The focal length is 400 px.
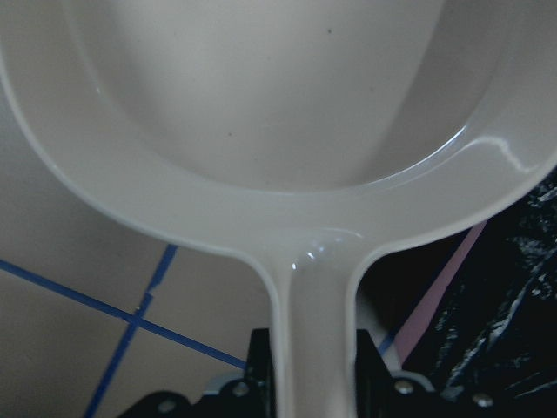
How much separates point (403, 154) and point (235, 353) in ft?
1.00

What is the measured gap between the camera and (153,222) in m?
0.15

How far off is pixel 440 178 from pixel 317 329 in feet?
0.28

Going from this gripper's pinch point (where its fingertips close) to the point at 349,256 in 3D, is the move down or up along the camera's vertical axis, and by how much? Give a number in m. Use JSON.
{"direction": "up", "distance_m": 0.041}

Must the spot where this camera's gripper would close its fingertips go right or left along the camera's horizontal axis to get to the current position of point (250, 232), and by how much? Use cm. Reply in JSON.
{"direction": "left", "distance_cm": 2.4}

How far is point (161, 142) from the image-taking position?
0.20m

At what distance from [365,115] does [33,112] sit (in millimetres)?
141

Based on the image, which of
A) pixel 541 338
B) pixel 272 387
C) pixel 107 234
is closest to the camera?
pixel 272 387

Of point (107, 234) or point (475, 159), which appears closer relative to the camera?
point (475, 159)

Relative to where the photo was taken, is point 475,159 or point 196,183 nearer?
point 475,159

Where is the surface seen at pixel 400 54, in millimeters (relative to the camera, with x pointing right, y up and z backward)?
(56, 73, -190)

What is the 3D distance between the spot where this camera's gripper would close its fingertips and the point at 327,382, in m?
0.03

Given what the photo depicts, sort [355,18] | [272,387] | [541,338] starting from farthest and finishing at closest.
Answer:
[541,338] → [355,18] → [272,387]

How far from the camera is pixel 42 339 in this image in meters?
0.41

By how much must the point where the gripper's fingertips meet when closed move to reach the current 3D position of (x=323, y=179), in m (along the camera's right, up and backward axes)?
(0.009, 0.072, -0.038)

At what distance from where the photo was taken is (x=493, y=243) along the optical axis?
305 mm

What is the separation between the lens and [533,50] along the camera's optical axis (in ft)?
0.55

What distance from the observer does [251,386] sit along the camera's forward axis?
0.375 feet

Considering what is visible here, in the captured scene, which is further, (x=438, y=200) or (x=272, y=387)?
(x=438, y=200)

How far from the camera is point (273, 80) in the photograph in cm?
19.2

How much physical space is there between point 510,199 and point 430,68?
0.08m

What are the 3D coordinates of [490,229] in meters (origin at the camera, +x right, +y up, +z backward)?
(0.160, -0.016, -0.308)

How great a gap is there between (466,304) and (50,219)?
36.6 centimetres

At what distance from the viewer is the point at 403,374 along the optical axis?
12.1 centimetres

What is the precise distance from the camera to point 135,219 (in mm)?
148

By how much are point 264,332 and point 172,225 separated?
54mm

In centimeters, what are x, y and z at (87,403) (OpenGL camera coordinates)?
(-21.0, -21.2, -43.9)
